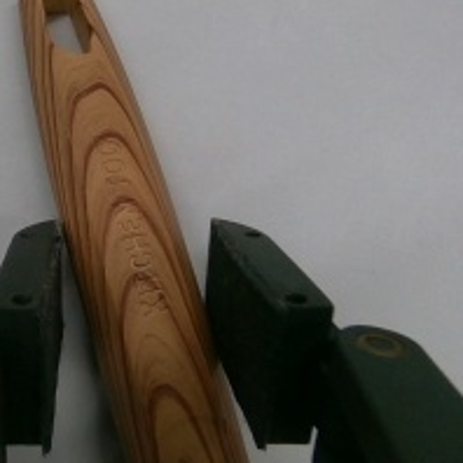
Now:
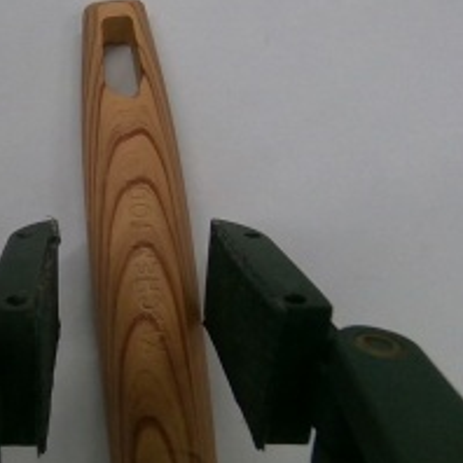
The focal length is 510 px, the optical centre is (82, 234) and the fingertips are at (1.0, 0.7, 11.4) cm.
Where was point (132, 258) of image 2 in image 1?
[114, 216]
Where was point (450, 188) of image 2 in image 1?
[448, 189]
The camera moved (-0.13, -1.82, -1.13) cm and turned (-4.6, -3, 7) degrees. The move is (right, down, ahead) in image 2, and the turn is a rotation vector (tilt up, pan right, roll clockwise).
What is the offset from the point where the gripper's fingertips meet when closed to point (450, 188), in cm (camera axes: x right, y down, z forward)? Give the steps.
Same point in image 1: (448, 189)
Lens distortion: small
With the camera's turn undone = (448, 189) rotated by (4.6, 3, -7) degrees = (484, 96)
Shift in y = 96 - 188 = -92 px
Pixels from centre = 96 - 234 = -138 px
Depth = (focal length * move down - pixels from centre * move ahead) / shift = (510 * (-1.82) - (-138) * (-1.13)) / (-92) = (-928.2 - 155.94) / (-92) = -1084.14 / (-92) = 11.8 cm
Right of the camera = (x - centre x) * depth / focal length = (450 - 82) * 11.8 / 510 = 8.5 cm
Down from the camera = (y - centre y) * depth / focal length = (188 - 234) * 11.8 / 510 = -1.1 cm
Offset = (right, down, depth) - fingertips = (8.5, -1.1, 11.8) - (1.0, 0.7, 11.4) = (7.5, -1.8, 0.4) cm
Between the fingers? no
